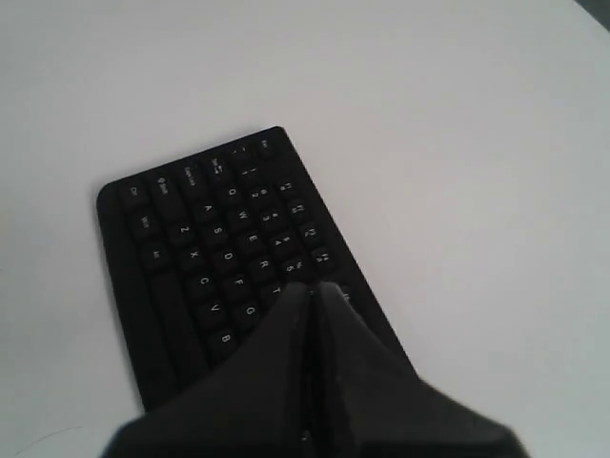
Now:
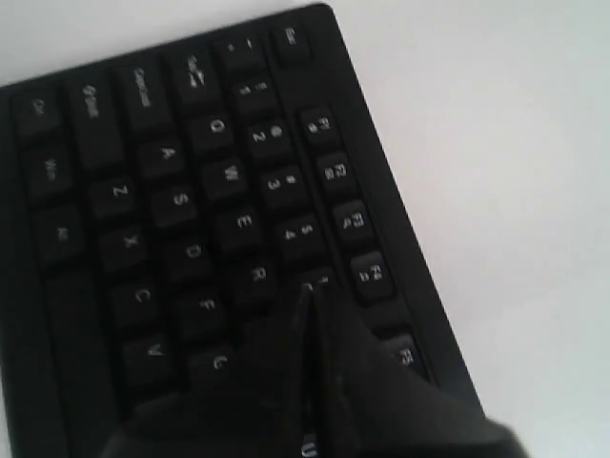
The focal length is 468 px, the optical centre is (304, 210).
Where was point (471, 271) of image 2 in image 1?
[376, 257]
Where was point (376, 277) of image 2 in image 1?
[325, 259]
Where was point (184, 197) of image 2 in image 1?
[219, 229]
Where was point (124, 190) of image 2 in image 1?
[187, 228]
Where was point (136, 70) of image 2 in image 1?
[186, 167]
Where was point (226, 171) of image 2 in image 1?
[240, 214]
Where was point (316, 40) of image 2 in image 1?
[279, 145]
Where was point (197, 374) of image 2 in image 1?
[238, 316]
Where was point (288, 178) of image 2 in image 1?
[273, 214]
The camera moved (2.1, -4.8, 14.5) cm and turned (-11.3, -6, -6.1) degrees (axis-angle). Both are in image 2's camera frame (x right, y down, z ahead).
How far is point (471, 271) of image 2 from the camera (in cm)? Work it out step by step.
Same point in image 1: (376, 257)
Lens distortion: small
With the camera's turn undone = (376, 257) rotated by (11.3, 6, 6.1) degrees = (426, 175)
Parallax in y = 175 - 271 = -96 px
Pixels from centre = 175 - 210 = -35 px
Depth = (focal length * move down - pixels from centre * move ahead) / parallax = (468 * (-4.8) - (-35) * 14.5) / (-96) = (-2246.4 - (-507.5)) / (-96) = -1738.9 / (-96) = 18.1 cm
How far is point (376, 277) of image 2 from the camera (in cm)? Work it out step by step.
Same point in image 1: (325, 259)
Lens distortion: small
With the camera's turn undone = (325, 259) rotated by (11.3, 6, 6.1) degrees = (374, 171)
Parallax in y = 171 - 277 = -106 px
Pixels from centre = 171 - 210 = -39 px
Depth = (focal length * move down - pixels from centre * move ahead) / parallax = (468 * (-4.8) - (-39) * 14.5) / (-106) = (-2246.4 - (-565.5)) / (-106) = -1680.9 / (-106) = 15.9 cm
